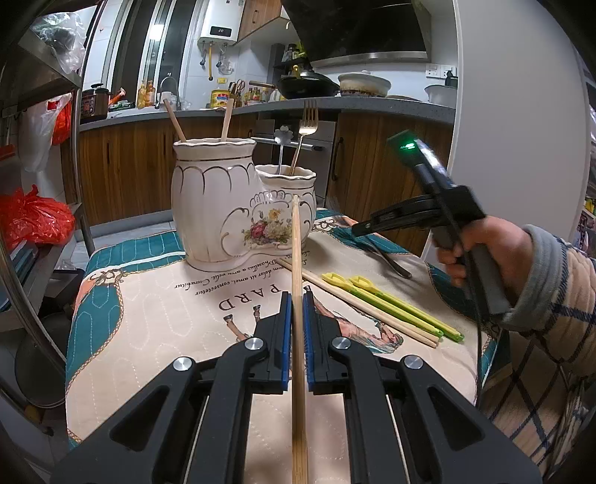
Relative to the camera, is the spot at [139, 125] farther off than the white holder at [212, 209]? yes
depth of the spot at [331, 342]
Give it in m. Depth: 0.08 meters.
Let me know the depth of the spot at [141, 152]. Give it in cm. Its depth is about 114 centimeters.
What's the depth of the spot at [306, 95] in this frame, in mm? Depth: 1060 millimeters.
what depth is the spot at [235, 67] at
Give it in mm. 1612 millimeters or so.
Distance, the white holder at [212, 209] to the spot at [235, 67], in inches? Roughly 87 inches.
